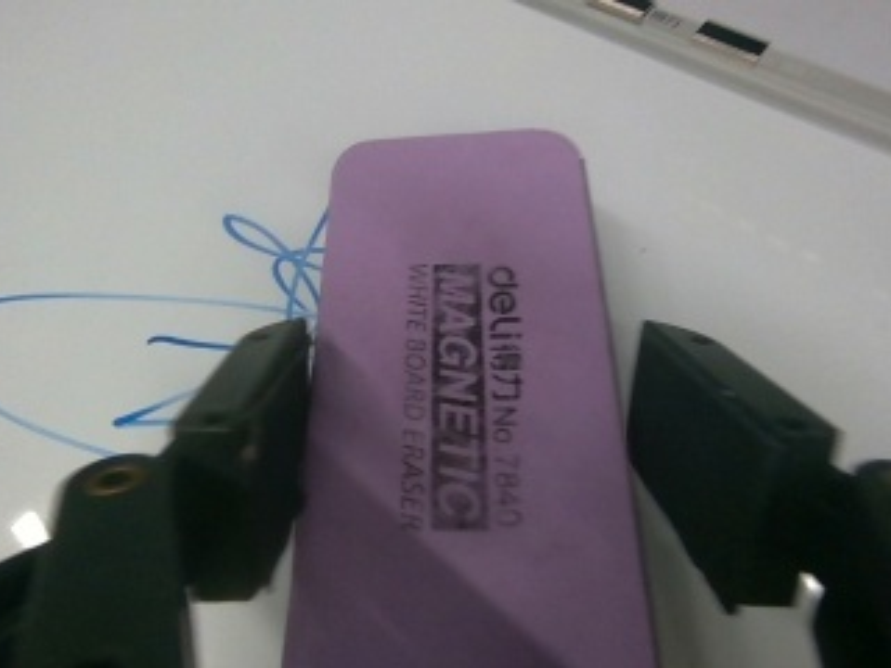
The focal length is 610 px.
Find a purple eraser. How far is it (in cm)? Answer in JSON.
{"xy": [466, 560], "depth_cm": 7.6}
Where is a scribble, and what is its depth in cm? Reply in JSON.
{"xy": [296, 271], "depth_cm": 14.6}
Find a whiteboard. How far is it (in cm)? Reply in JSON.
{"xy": [82, 148], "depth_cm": 17.3}
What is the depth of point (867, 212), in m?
0.14
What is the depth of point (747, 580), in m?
0.07
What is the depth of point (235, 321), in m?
0.14
